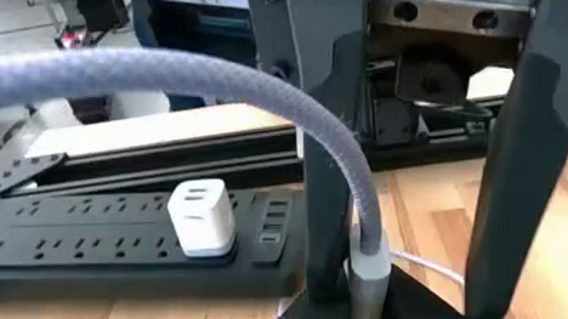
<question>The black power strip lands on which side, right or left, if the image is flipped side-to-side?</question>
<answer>right</answer>
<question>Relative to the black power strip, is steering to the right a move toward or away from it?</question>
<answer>away from</answer>
